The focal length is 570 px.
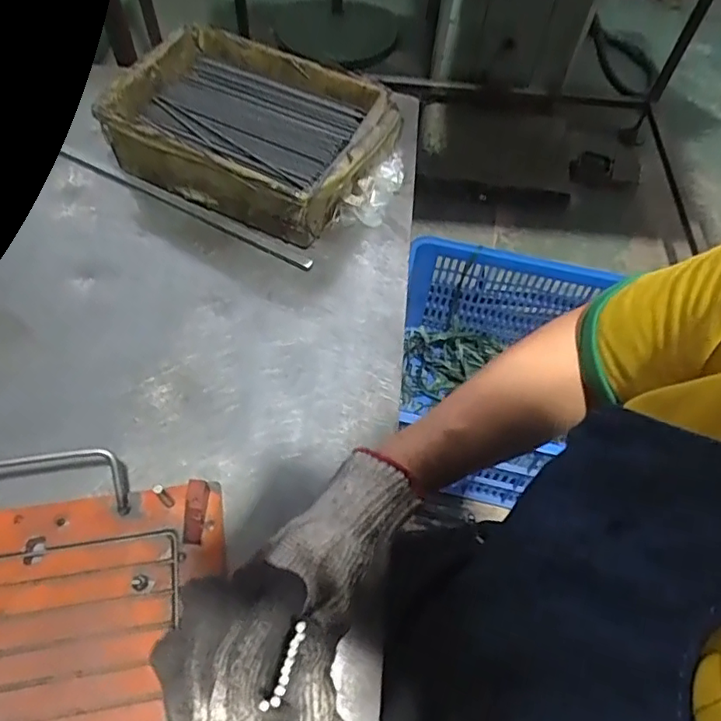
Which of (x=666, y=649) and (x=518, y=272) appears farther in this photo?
(x=518, y=272)

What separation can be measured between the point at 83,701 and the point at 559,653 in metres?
0.292

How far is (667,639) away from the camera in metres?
0.204

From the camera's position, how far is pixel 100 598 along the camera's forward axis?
38.0 centimetres

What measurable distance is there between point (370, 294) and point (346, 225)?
8.2 cm

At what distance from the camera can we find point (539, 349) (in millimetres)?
377

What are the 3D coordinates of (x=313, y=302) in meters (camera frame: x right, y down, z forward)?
(-0.044, -0.054, 0.533)

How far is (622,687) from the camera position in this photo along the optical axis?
213 mm

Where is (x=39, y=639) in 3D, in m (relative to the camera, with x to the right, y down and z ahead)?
(-0.206, 0.179, 0.366)

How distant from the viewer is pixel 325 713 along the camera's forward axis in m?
0.243

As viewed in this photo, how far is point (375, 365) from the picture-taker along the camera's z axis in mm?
502

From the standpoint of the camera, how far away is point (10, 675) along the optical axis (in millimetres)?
356

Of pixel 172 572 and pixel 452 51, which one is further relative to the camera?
pixel 452 51

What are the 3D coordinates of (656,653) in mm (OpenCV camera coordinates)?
(107, 105, 205)

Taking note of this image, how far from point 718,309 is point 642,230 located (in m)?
1.575

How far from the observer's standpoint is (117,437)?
0.453 metres

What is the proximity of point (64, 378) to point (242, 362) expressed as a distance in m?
0.148

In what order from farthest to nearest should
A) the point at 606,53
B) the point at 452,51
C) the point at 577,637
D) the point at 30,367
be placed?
the point at 606,53, the point at 452,51, the point at 30,367, the point at 577,637

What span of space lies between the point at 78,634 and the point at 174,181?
1.358ft

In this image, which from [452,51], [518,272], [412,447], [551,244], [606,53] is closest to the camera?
[412,447]

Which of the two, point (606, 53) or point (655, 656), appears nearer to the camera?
point (655, 656)

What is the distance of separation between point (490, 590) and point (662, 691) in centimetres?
12.4

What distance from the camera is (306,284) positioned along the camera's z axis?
1.767 ft
